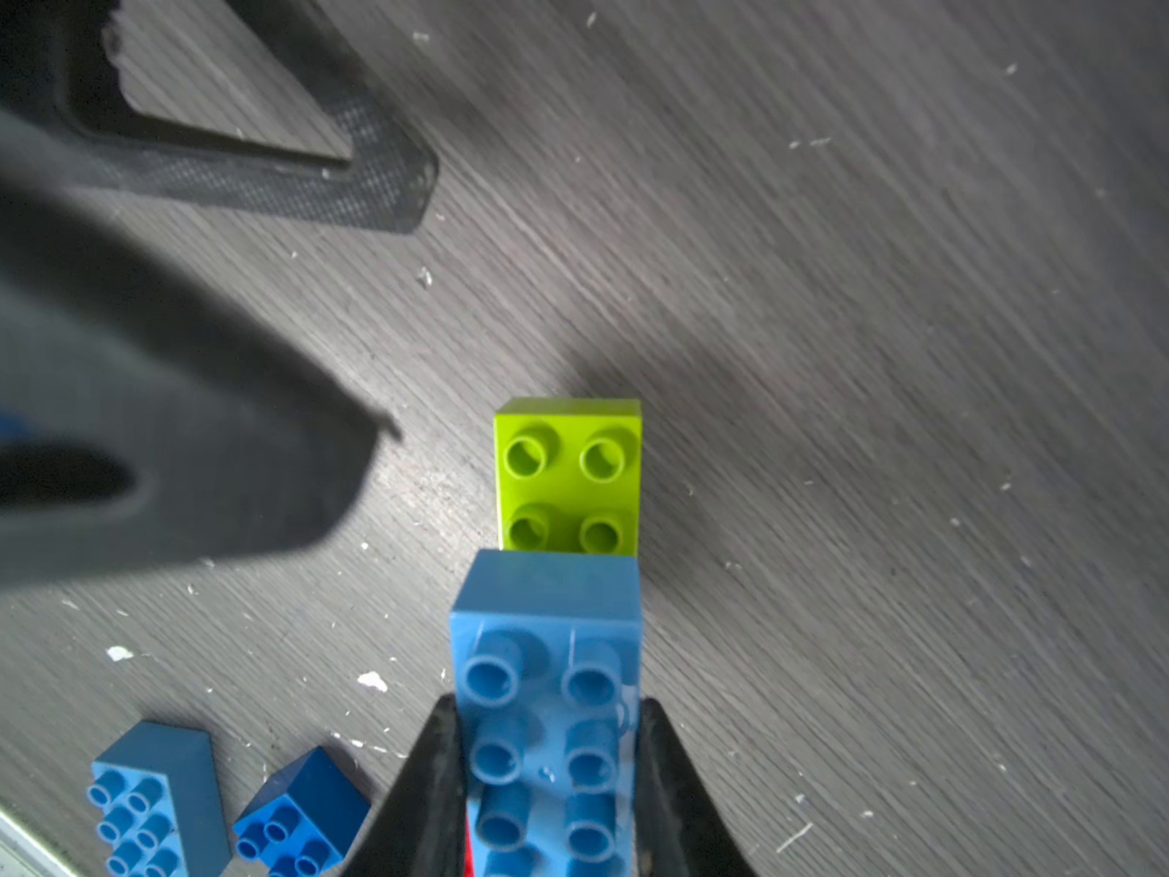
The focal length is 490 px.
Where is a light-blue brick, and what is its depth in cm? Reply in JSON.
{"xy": [544, 616], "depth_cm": 7.4}
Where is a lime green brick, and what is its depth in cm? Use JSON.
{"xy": [564, 443], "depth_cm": 9.4}
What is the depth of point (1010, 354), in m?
0.121
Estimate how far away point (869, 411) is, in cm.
12.9
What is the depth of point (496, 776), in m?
0.077
